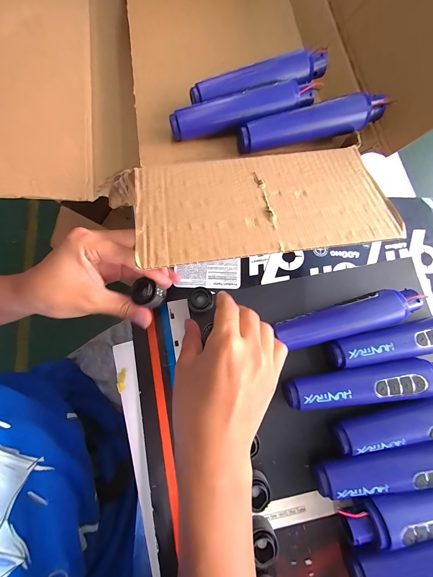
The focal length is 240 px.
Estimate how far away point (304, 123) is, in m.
0.270
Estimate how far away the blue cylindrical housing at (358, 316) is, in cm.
27.3
